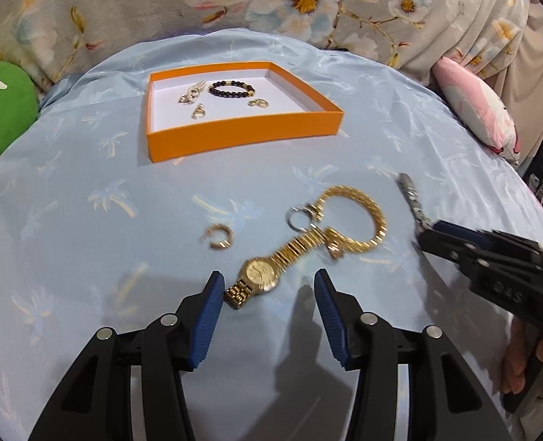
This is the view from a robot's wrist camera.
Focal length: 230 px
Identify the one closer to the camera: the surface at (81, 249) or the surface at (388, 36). surface at (81, 249)
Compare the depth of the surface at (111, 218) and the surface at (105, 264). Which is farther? surface at (111, 218)
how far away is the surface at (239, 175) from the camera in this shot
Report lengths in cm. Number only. 18.7
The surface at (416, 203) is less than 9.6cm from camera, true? no
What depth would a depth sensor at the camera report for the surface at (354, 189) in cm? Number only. 18.7
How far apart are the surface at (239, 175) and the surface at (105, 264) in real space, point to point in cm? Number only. 12.5
